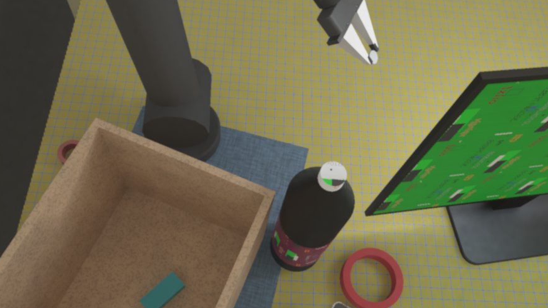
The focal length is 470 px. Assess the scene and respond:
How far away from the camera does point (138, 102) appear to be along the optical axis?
2.947 ft

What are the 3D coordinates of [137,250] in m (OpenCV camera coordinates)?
(-0.224, 0.158, 0.774)

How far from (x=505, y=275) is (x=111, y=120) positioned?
2.480ft

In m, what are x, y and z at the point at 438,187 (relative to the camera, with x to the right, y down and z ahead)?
(0.227, 0.046, 0.652)

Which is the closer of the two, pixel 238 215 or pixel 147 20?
pixel 147 20

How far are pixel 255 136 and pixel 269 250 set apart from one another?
0.217 meters

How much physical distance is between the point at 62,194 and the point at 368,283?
495mm

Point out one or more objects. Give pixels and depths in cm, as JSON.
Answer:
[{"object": "bottle", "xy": [311, 215], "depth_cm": 56.6}, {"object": "block", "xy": [162, 293], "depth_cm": 73.1}]

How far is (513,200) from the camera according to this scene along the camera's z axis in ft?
2.677

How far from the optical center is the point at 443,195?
69.1 cm

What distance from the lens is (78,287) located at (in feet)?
2.429

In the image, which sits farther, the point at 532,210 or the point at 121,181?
the point at 532,210

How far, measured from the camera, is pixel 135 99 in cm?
90.0

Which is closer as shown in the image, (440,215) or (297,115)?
(440,215)

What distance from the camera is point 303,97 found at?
93.8cm

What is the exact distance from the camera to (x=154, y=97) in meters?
0.695

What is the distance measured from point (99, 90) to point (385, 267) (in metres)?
0.618

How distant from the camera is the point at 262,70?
957mm
